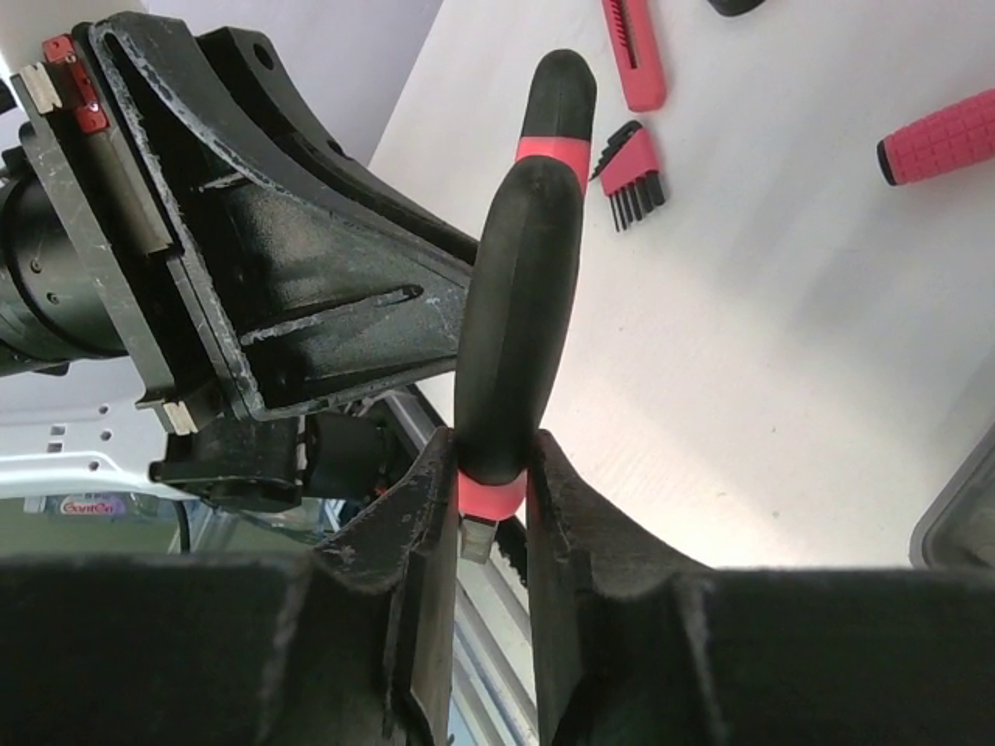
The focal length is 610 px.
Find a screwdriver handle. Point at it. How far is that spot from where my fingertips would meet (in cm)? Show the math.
Where the fingertips would meet: pixel (494, 441), depth ~ 14.9 cm
Screwdriver handle: pixel (949, 140), depth ~ 21.1 cm
Forward = object depth - fingertip depth = 21.1 - 14.9 = 6.2 cm
Right of the fingertips ~ 15.9 cm
Down from the fingertips ~ -9.8 cm
Distance = sqrt(forward**2 + right**2 + down**2) = sqrt(6.2**2 + 15.9**2 + (-9.8)**2) = 19.7 cm
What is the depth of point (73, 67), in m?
0.133
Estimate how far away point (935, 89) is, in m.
0.235
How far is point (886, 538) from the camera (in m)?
0.218
